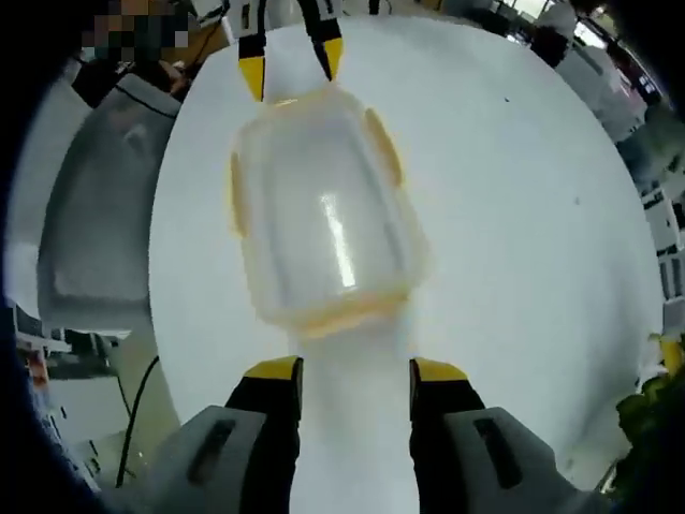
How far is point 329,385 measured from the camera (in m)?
0.173

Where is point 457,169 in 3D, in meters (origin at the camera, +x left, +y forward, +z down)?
(-0.126, 0.214, -0.098)

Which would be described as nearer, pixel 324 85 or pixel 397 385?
pixel 397 385

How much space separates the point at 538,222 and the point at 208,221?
0.381m

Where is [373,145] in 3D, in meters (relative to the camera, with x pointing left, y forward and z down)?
(-0.033, 0.226, -0.122)

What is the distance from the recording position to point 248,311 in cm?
19.3

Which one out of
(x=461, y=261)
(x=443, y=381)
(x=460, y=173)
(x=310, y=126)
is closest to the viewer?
(x=443, y=381)

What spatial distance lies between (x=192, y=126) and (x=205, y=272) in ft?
0.865

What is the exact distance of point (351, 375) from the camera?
0.572 ft

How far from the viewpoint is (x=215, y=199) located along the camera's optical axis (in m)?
0.225

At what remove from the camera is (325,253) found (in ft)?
0.659

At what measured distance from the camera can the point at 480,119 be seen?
234 millimetres

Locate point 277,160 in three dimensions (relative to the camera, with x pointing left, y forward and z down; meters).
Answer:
(0.073, 0.230, -0.107)

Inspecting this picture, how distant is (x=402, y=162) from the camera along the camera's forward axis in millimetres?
219

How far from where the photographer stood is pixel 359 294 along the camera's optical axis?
0.626ft

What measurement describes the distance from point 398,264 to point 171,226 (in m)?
0.268

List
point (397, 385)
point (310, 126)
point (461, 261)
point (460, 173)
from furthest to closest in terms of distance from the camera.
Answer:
1. point (310, 126)
2. point (460, 173)
3. point (461, 261)
4. point (397, 385)

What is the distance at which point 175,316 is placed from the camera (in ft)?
0.644

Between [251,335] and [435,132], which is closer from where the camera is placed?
[251,335]

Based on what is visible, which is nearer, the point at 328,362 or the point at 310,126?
the point at 328,362

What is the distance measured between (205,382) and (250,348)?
0.074 metres

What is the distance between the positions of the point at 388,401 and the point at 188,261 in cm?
24.6

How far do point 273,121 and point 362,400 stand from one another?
328mm
